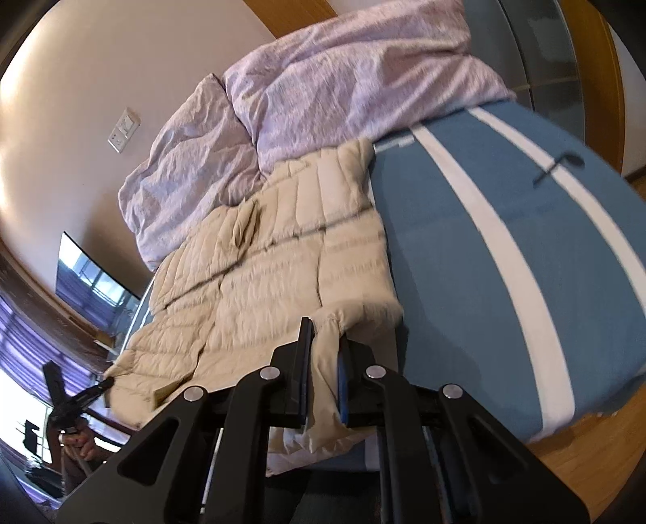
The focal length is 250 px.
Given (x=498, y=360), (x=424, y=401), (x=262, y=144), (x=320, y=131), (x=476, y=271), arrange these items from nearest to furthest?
(x=424, y=401) → (x=498, y=360) → (x=476, y=271) → (x=320, y=131) → (x=262, y=144)

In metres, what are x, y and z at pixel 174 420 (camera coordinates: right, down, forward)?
(-0.042, 0.045, 0.051)

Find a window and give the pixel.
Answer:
(93, 282)

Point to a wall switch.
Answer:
(123, 129)

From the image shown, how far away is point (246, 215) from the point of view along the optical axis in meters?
0.416

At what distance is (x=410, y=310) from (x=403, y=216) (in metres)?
0.127

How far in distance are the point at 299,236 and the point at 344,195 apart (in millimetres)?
82

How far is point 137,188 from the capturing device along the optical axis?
2.169ft

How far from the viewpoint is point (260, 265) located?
1.086 feet

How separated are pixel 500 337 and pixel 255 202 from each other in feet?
1.372

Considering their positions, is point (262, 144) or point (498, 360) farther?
point (262, 144)

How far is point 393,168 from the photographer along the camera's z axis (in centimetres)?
36.7

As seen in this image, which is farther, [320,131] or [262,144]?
[262,144]

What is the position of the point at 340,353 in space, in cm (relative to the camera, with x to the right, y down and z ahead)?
(0.7, 3.6, 9.3)

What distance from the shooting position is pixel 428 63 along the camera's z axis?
334 millimetres

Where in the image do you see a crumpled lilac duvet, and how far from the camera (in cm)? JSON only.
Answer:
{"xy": [323, 80], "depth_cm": 39.1}

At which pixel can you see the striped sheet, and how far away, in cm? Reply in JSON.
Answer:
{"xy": [504, 262], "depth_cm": 18.1}

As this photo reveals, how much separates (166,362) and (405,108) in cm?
60.8

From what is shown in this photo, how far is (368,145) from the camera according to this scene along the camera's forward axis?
392 millimetres

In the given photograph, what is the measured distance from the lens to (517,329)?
0.144 metres

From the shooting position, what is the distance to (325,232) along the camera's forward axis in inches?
12.08
